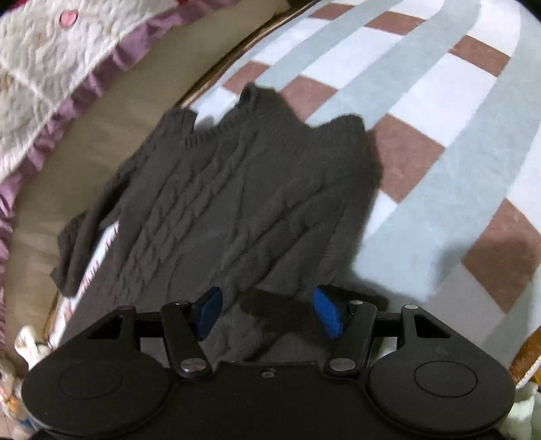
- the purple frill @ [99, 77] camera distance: 10.9 in
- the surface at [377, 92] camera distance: 7.0 in
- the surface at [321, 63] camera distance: 9.0 in
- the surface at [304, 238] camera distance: 6.4 in
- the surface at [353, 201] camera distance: 6.4 in
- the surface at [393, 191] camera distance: 5.9 in
